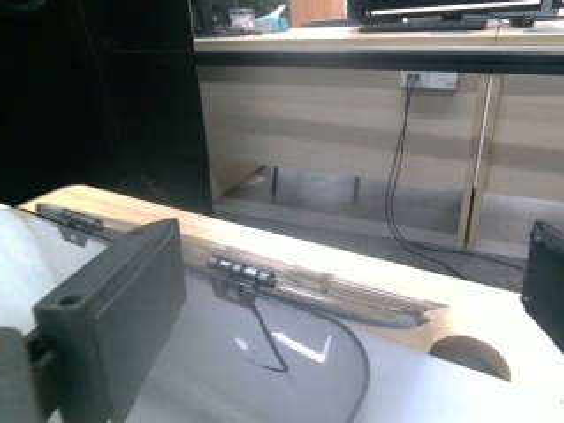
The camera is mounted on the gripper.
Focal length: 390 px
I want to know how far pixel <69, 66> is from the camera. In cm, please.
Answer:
132 cm
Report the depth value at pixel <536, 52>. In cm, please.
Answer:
71 cm
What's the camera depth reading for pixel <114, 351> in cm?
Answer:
7 cm
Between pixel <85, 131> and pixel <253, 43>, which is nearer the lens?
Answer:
Pixel <253, 43>
